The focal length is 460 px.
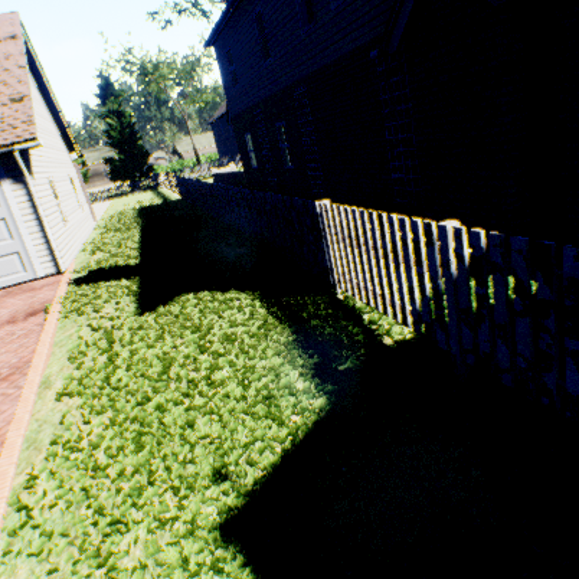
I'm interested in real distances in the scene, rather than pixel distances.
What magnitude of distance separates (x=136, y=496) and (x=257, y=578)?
1.36 meters

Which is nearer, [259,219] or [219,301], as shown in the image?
[219,301]

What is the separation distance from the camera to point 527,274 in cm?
317

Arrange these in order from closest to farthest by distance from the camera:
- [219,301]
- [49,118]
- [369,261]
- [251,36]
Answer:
[369,261] → [219,301] → [251,36] → [49,118]

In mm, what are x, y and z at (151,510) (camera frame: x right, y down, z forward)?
(-1119, 1787, 3654)

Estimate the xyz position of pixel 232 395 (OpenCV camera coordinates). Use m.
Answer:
(-0.61, 1.11, 4.79)

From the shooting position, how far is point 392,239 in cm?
474

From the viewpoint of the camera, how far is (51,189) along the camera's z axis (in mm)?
13836

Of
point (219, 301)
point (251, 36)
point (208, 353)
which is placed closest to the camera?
point (208, 353)

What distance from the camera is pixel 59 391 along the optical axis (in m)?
5.83

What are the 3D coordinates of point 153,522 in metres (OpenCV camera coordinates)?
(-1.08, 1.83, 3.55)

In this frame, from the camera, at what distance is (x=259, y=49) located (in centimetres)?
1585

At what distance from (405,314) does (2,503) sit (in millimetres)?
4249

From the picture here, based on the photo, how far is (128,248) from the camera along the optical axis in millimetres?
13260

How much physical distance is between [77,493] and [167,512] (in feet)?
3.20

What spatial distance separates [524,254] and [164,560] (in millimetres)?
3250

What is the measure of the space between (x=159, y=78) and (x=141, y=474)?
68147 millimetres

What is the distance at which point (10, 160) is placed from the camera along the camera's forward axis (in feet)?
37.9

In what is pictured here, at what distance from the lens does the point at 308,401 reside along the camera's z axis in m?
4.49

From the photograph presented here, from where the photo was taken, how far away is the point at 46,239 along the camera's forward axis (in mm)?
12276

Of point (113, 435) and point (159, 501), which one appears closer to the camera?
point (159, 501)

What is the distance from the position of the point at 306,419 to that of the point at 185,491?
1231 millimetres

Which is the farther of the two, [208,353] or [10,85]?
[10,85]
